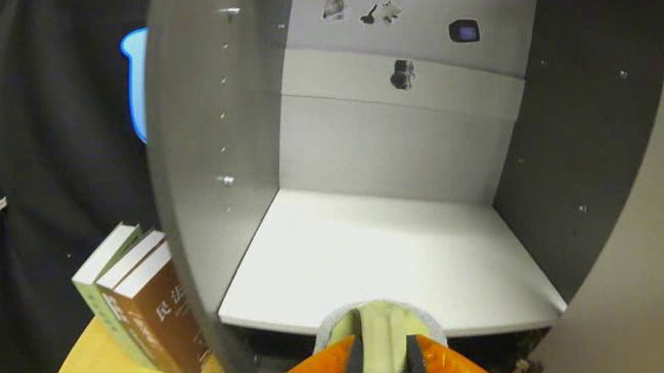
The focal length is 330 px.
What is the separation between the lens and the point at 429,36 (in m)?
0.404

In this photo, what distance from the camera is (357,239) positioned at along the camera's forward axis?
0.405 metres

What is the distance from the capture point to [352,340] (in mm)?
128

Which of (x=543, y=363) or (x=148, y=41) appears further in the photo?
(x=543, y=363)

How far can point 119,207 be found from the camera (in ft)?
2.305

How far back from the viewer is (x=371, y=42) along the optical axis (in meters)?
0.418

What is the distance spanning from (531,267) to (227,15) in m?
0.444

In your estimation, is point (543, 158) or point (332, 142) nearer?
point (543, 158)

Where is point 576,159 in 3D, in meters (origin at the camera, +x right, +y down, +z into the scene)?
(0.265, -0.034, 0.285)

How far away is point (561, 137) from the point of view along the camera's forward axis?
31.8 cm

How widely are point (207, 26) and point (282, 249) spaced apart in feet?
0.909

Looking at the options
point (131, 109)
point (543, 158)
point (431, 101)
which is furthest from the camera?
point (131, 109)

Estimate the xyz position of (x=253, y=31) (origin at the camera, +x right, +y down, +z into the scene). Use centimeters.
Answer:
(-8.2, -17.0, 28.1)

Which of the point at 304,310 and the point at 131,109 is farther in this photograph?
the point at 131,109

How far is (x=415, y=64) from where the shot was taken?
0.424 metres

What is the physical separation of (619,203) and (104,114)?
893mm

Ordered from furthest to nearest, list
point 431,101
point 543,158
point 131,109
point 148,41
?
point 131,109, point 431,101, point 543,158, point 148,41

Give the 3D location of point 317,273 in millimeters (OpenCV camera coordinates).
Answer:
(-17, 105, 338)

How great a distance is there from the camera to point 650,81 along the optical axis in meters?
0.161

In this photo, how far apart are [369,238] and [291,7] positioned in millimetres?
377

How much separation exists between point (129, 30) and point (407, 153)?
2.125 feet

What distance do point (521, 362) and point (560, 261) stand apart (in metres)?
0.153

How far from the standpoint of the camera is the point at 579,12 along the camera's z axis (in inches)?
9.95
